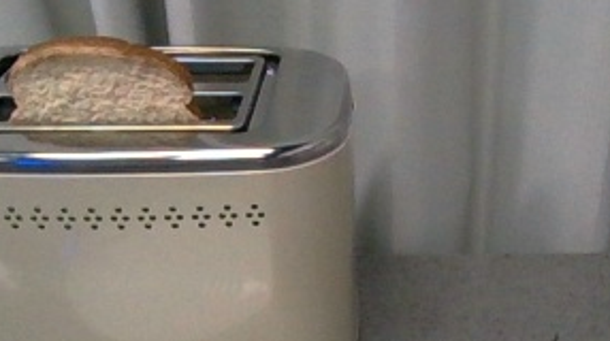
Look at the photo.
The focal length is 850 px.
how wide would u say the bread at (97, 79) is around 4.6 cm
